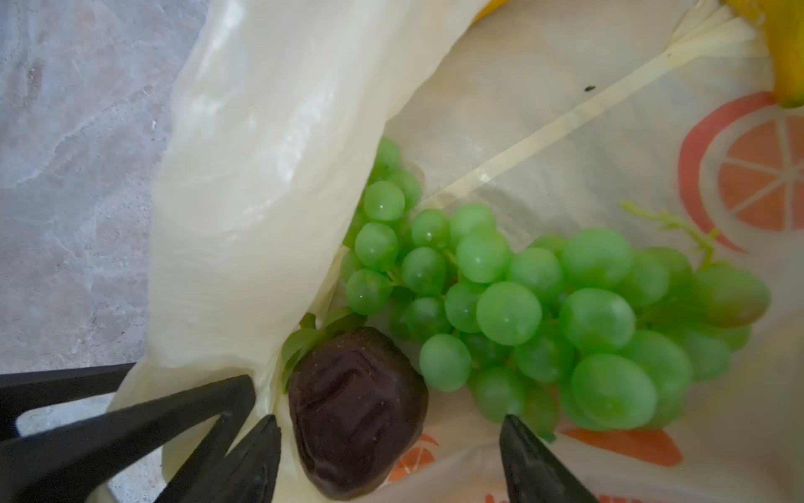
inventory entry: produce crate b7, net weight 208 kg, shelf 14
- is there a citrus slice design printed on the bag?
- yes, there is
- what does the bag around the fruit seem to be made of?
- thin plastic
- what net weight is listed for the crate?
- 208 kg
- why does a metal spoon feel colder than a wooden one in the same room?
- metal conducts heat away from your hand faster than wood does.
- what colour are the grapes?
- light green
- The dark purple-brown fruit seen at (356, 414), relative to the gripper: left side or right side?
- Left
